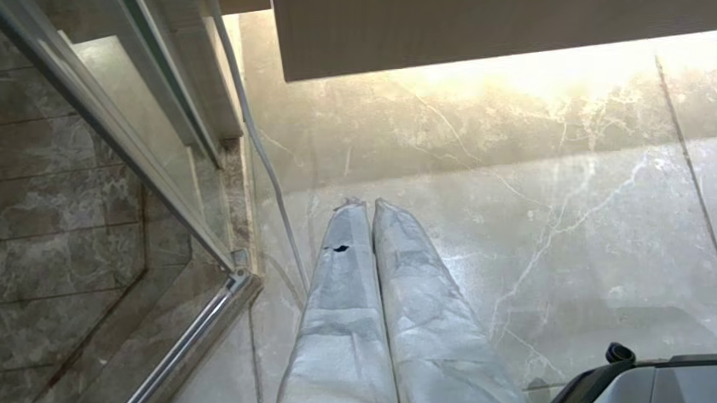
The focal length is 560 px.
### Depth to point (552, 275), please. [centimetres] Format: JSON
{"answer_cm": 62.7}

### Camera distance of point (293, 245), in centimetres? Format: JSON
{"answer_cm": 61.6}

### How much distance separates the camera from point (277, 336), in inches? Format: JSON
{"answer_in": 22.7}

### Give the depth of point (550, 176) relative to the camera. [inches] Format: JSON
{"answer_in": 26.2}

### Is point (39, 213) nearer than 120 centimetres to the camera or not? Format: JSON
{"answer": true}

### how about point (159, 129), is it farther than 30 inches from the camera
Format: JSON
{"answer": false}

